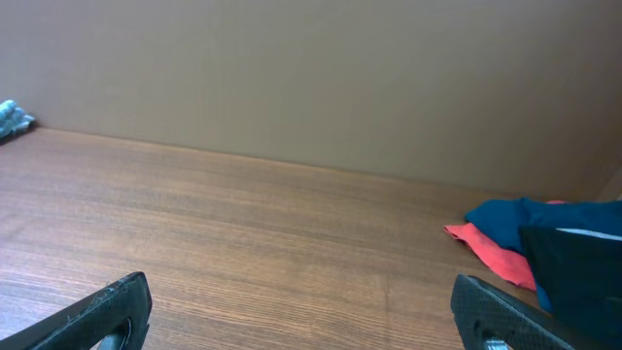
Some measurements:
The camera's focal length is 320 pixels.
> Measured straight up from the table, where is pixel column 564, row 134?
Its height is 12.7 centimetres.
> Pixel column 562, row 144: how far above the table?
Its height is 11.0 centimetres.
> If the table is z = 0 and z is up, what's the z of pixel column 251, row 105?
It's 10.5 centimetres up.
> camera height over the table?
It's 25.7 centimetres up.
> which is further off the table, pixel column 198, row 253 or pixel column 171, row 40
Pixel column 171, row 40 is higher.
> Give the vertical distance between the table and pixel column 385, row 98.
Its height is 14.9 centimetres.
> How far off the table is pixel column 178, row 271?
Its height is 0.0 centimetres.
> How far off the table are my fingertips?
The tips are 18.4 centimetres up.
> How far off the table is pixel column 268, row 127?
It's 6.8 centimetres up.
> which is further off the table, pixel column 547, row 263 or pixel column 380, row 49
It's pixel column 380, row 49.
